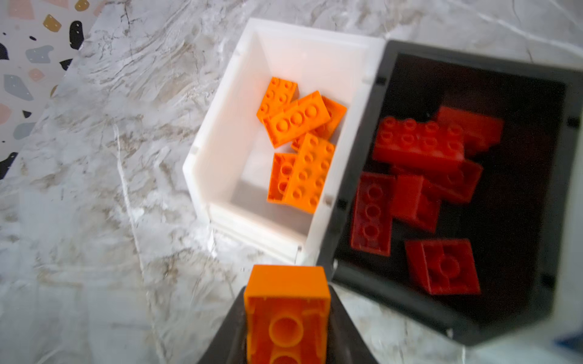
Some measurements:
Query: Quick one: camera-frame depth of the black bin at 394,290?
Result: 0.149 m
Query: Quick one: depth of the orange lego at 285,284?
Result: 0.079 m
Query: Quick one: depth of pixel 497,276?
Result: 0.132 m
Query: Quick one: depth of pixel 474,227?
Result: 0.166 m
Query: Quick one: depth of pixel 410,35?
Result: 0.236 m
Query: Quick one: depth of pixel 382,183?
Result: 0.185 m
